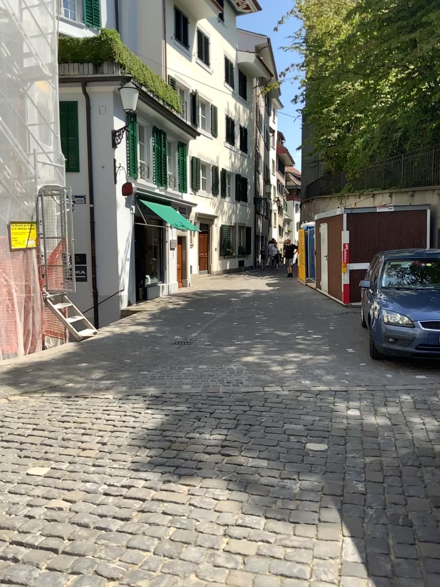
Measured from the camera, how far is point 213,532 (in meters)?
2.67

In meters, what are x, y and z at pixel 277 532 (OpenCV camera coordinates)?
(0.31, 1.31, 2.66)

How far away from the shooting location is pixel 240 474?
3354 mm

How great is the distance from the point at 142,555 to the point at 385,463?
1882 millimetres

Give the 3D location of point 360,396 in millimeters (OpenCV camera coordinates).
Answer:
(1423, 1075, 4996)

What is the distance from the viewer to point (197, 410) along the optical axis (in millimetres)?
4715

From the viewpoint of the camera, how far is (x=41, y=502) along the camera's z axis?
3037mm

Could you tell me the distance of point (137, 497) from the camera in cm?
305

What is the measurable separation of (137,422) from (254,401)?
121 cm

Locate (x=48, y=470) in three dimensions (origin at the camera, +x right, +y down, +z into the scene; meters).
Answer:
(-1.24, 1.28, 3.50)

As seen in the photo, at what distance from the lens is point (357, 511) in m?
2.86

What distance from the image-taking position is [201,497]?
9.96 ft

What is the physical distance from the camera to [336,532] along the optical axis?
8.71 ft

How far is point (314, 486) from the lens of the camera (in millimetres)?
3168
